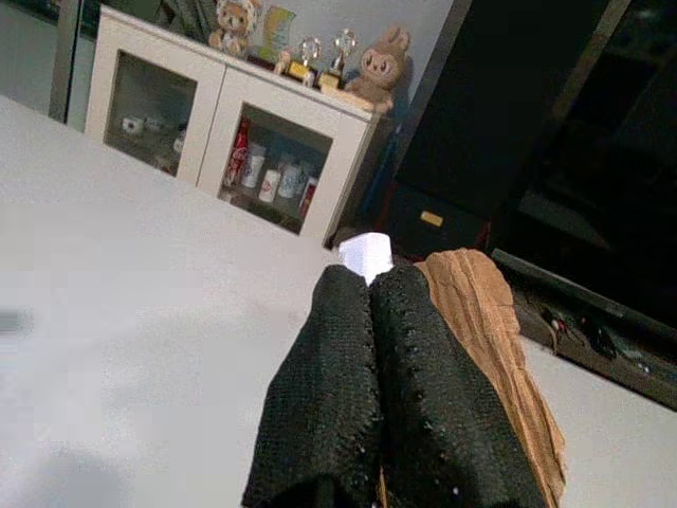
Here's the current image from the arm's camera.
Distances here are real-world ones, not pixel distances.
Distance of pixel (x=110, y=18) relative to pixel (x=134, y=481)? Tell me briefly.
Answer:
The estimated distance from pixel (x=110, y=18) to pixel (x=134, y=481) is 113.0 centimetres.
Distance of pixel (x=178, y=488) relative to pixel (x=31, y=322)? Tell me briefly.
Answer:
The estimated distance from pixel (x=178, y=488) to pixel (x=31, y=322) is 16.1 centimetres.
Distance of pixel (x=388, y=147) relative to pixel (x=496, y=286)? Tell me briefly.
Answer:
The estimated distance from pixel (x=388, y=147) to pixel (x=496, y=286) is 109.1 centimetres.
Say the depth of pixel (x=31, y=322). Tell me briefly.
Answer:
From the lens, pixel (x=31, y=322) is about 28.8 centimetres away.
